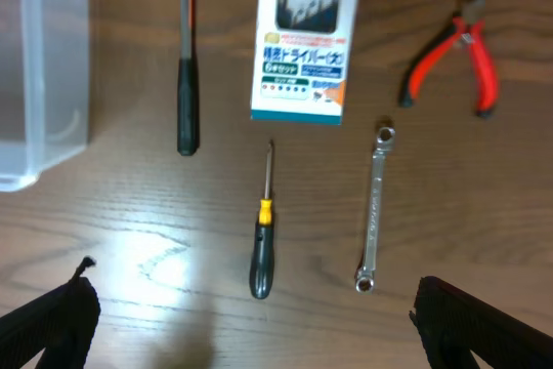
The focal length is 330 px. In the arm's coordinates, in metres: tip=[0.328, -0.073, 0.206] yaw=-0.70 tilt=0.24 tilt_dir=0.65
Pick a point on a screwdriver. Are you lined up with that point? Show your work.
Screwdriver: at (261, 272)
Where the gripper would land: (241, 174)
Gap right in the image ≈ 0.018 m
Gap up in the image ≈ -0.090 m
Image right, in the arm's axes = (cos(yaw), sin(yaw)) = (cos(-0.70), sin(-0.70)) = (0.765, -0.644)
Image up, in the arm's axes = (-sin(yaw), cos(yaw)) = (0.644, 0.765)
Move = gap right × image right + gap up × image up = 0.018 × (0.765, -0.644) + (-0.090) × (0.644, 0.765) = (-0.044, -0.080) m
Goal = tip + move = (0.328, -0.073) + (-0.044, -0.080) = (0.284, -0.153) m
Distance to move = √((-0.044)² + (-0.080)²) = 0.091 m
Lined up (within 0.02 m)? 0.091 ≥ 0.02, so no
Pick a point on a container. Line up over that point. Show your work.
Container: at (8, 45)
Where the gripper would land: (241, 174)
Gap right in the image ≈ -0.197 m
Gap up in the image ≈ 0.111 m
Image right, in the arm's axes = (cos(yaw), sin(yaw)) = (cos(-0.70), sin(-0.70)) = (0.765, -0.644)
Image up, in the arm's axes = (-sin(yaw), cos(yaw)) = (0.644, 0.765)
Move = gap right × image right + gap up × image up = -0.197 × (0.765, -0.644) + 0.111 × (0.644, 0.765) = (-0.079, 0.212) m
Goal = tip + move = (0.328, -0.073) + (-0.079, 0.212) = (0.249, 0.139) m
Distance to move = √((-0.079)² + 0.212²) = 0.226 m
Lined up already (within 0.02 m)? 0.226 ≥ 0.02, so no
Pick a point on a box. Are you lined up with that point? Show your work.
Box: at (304, 27)
Where the gripper would land: (241, 174)
Gap right in the image ≈ 0.049 m
Gap up in the image ≈ 0.122 m
Image right, in the arm's axes = (cos(yaw), sin(yaw)) = (cos(-0.70), sin(-0.70)) = (0.765, -0.644)
Image up, in the arm's axes = (-sin(yaw), cos(yaw)) = (0.644, 0.765)
Move = gap right × image right + gap up × image up = 0.049 × (0.765, -0.644) + 0.122 × (0.644, 0.765) = (0.116, 0.062) m
Goal = tip + move = (0.328, -0.073) + (0.116, 0.062) = (0.444, -0.011) m
Distance to move = √(0.116² + 0.062²) = 0.132 m
Lined up (within 0.02 m)? 0.132 ≥ 0.02, so no
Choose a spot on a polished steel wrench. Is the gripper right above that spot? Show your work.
Polished steel wrench: at (386, 132)
Where the gripper would land: (241, 174)
Gap right in the image ≈ 0.129 m
Gap up in the image ≈ 0.039 m
Image right, in the arm's axes = (cos(yaw), sin(yaw)) = (cos(-0.70), sin(-0.70)) = (0.765, -0.644)
Image up, in the arm's axes = (-sin(yaw), cos(yaw)) = (0.644, 0.765)
Move = gap right × image right + gap up × image up = 0.129 × (0.765, -0.644) + 0.039 × (0.644, 0.765) = (0.124, -0.053) m
Goal = tip + move = (0.328, -0.073) + (0.124, -0.053) = (0.452, -0.126) m
Distance to move = √(0.124² + (-0.053)²) = 0.135 m
Lined up (within 0.02 m)? 0.135 ≥ 0.02, so no
